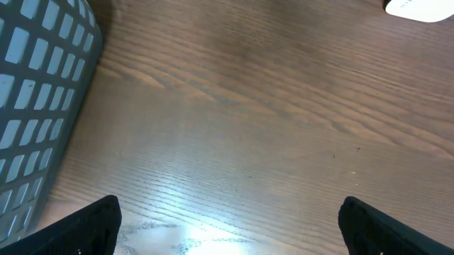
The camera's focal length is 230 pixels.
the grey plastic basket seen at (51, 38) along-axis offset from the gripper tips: 15 cm
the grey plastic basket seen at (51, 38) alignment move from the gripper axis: left 16 cm; up 5 cm
